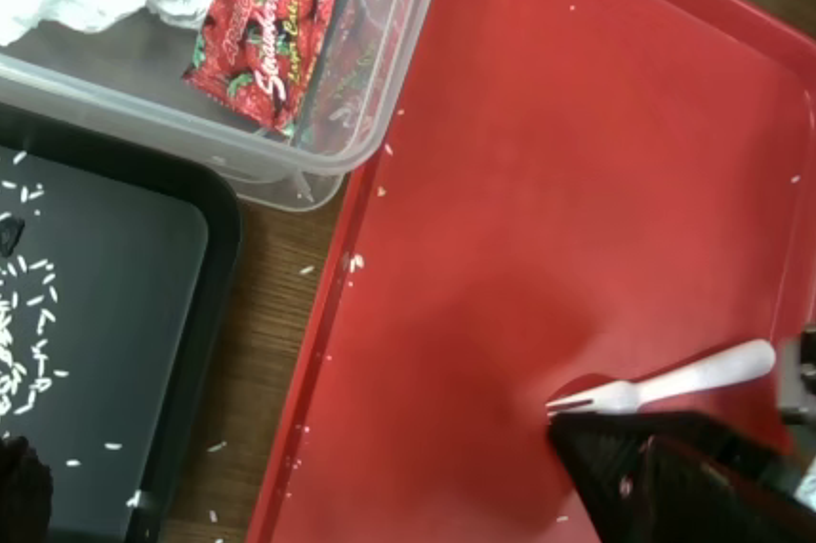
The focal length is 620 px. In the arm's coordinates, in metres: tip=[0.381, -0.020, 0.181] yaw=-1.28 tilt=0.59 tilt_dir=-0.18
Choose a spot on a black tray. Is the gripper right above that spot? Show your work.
Black tray: pixel (138, 227)
Spot straight below the gripper: (220, 353)
Error right in the picture ~ -0.037 m
Error up in the picture ~ 0.055 m
Picture right, in the arm's axes = (cos(yaw), sin(yaw)) = (cos(-1.28), sin(-1.28)) = (0.287, -0.958)
Picture up, in the arm's axes = (-sin(yaw), cos(yaw)) = (0.958, 0.287)
Move = error right * picture right + error up * picture up = -0.037 * (0.287, -0.958) + 0.055 * (0.958, 0.287) = (0.042, 0.051) m
Goal = tip + move = (0.381, -0.020) + (0.042, 0.051) = (0.423, 0.031) m
Length of the move = sqrt(0.042**2 + 0.051**2) = 0.066 m
Lined up (within 0.02 m)? 0.066 >= 0.02, so no
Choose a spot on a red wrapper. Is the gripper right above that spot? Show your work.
Red wrapper: pixel (269, 12)
Spot straight below the gripper: (220, 353)
Error right in the picture ~ 0.016 m
Error up in the picture ~ 0.150 m
Picture right, in the arm's axes = (cos(yaw), sin(yaw)) = (cos(-1.28), sin(-1.28)) = (0.287, -0.958)
Picture up, in the arm's axes = (-sin(yaw), cos(yaw)) = (0.958, 0.287)
Move = error right * picture right + error up * picture up = 0.016 * (0.287, -0.958) + 0.150 * (0.958, 0.287) = (0.148, 0.028) m
Goal = tip + move = (0.381, -0.020) + (0.148, 0.028) = (0.529, 0.008) m
Length of the move = sqrt(0.148**2 + 0.028**2) = 0.151 m
Lined up (within 0.02 m)? 0.151 >= 0.02, so no
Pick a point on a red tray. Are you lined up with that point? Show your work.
Red tray: pixel (586, 221)
Spot straight below the gripper: (220, 353)
Error right in the picture ~ 0.194 m
Error up in the picture ~ 0.066 m
Picture right, in the arm's axes = (cos(yaw), sin(yaw)) = (cos(-1.28), sin(-1.28)) = (0.287, -0.958)
Picture up, in the arm's axes = (-sin(yaw), cos(yaw)) = (0.958, 0.287)
Move = error right * picture right + error up * picture up = 0.194 * (0.287, -0.958) + 0.066 * (0.958, 0.287) = (0.119, -0.167) m
Goal = tip + move = (0.381, -0.020) + (0.119, -0.167) = (0.500, -0.187) m
Length of the move = sqrt(0.119**2 + (-0.167)**2) = 0.205 m
Lined up (within 0.02 m)? 0.205 >= 0.02, so no
